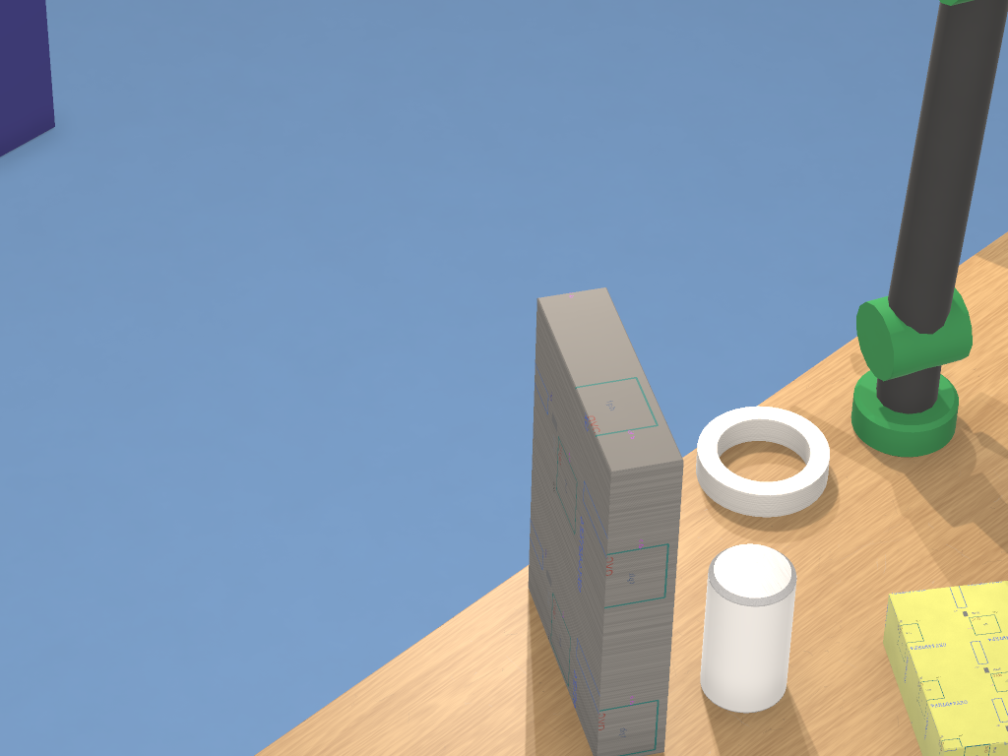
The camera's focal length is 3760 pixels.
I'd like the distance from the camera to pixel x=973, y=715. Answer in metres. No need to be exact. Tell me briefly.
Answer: Looking through the camera, pixel x=973, y=715 is about 2.8 metres away.
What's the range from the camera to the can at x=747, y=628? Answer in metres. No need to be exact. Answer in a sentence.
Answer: Measured from the camera, the can at x=747, y=628 is 2.8 metres away.
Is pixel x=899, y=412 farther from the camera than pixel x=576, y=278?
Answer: No.
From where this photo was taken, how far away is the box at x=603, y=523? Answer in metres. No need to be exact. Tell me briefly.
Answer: The depth at the box at x=603, y=523 is 2.7 metres.
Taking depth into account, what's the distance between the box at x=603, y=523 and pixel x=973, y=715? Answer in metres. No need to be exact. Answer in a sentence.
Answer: The distance separating the box at x=603, y=523 and pixel x=973, y=715 is roughly 0.3 metres.
